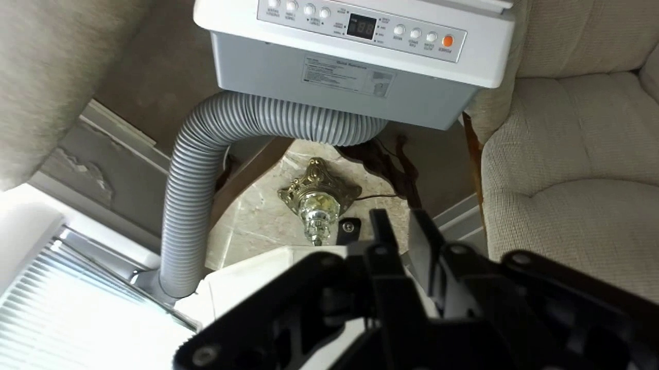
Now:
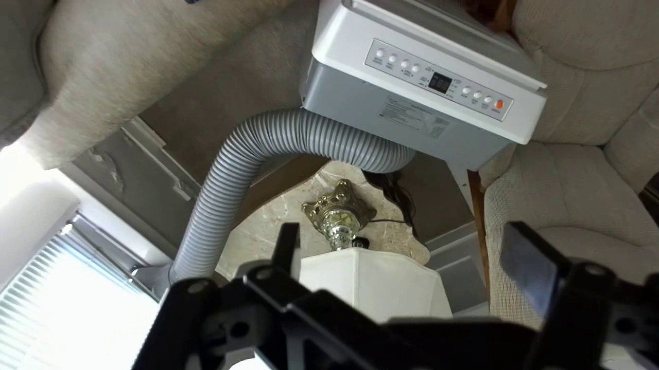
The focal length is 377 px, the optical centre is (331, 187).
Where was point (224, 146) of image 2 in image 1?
[177, 141]
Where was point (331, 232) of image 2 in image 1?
[307, 218]
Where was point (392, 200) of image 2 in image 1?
[380, 172]
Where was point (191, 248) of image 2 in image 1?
[170, 251]
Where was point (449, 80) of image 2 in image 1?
[372, 21]
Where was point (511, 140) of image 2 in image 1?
[475, 84]
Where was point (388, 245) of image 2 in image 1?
hidden
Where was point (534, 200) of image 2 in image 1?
[543, 151]
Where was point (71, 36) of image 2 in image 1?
out of view
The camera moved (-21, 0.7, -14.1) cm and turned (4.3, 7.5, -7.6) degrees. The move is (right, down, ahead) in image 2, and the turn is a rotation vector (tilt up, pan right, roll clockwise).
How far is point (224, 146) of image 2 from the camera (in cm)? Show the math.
Same point in image 1: (177, 141)
Lens distortion: small
With the camera's turn undone = (177, 141) rotated by (-4.3, -7.5, 7.6) degrees = (124, 143)
Disparity in x = 124 - 224 = -100 px
Pixels from centre = 124 - 331 = -207 px
Depth = (focal length * move right - pixels from centre * move ahead) / disparity = (377 * (-21) - (-207) * (-14.1)) / (-100) = (-7917 - 2918.7) / (-100) = -10835.7 / (-100) = 108.4 cm
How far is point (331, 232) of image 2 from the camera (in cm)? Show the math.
Same point in image 1: (307, 218)
Lens distortion: small
With the camera's turn undone = (307, 218) rotated by (-4.3, -7.5, 7.6) degrees = (250, 241)
Disparity in x = 250 - 331 = -81 px
Pixels from centre = 250 - 331 = -81 px
Depth = (focal length * move right - pixels from centre * move ahead) / disparity = (377 * (-21) - (-81) * (-14.1)) / (-81) = (-7917 - 1142.1) / (-81) = -9059.1 / (-81) = 111.8 cm
